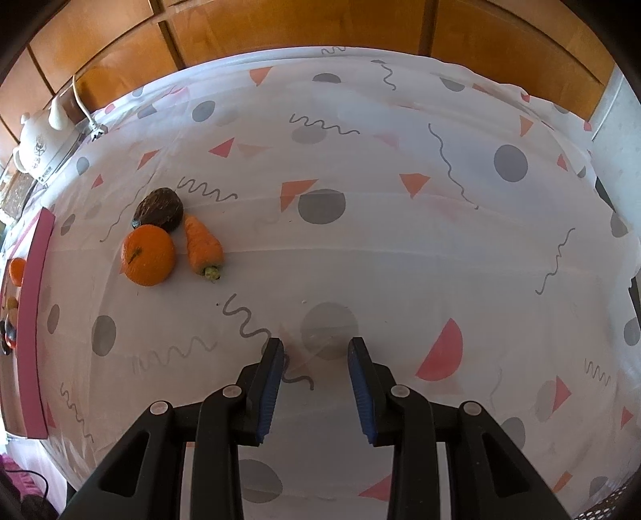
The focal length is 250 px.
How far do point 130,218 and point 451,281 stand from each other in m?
0.25

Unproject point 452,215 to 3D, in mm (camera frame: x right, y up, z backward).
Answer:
(92, 43, -143)

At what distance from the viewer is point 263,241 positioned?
148 mm

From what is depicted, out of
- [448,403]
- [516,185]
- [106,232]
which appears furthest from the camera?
[106,232]

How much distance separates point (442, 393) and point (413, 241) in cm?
8.9

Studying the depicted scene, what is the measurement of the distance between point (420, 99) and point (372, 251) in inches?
7.23

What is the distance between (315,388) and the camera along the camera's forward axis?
11.5 cm

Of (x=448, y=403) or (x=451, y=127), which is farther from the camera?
(x=451, y=127)

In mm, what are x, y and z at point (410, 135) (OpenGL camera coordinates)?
(79, 119, -167)

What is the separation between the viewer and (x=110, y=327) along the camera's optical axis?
0.13m

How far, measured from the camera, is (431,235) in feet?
0.46

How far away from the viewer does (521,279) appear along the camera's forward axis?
12.4 cm

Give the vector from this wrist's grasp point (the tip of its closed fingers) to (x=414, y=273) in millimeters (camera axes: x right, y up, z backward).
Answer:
(56, 40, -4)

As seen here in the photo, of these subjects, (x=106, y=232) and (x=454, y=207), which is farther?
(x=106, y=232)

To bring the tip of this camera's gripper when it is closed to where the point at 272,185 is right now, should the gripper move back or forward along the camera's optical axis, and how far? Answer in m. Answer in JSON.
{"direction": "forward", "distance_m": 0.037}

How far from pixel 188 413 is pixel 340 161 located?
180mm

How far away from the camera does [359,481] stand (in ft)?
0.30

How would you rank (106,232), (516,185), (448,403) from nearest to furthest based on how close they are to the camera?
(448,403), (516,185), (106,232)

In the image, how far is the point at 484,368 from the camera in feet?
0.36

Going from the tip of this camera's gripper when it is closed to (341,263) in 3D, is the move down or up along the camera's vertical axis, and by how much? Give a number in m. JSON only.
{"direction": "up", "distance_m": 0.045}

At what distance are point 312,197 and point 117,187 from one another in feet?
0.71

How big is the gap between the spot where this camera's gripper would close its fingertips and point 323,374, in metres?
0.02

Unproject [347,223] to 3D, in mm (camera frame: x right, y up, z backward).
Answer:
(20, 34, -147)

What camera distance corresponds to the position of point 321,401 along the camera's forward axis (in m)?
0.11

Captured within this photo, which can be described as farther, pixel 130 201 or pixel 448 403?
pixel 130 201

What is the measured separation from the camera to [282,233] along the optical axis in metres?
0.15

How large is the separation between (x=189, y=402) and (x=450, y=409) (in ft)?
0.42
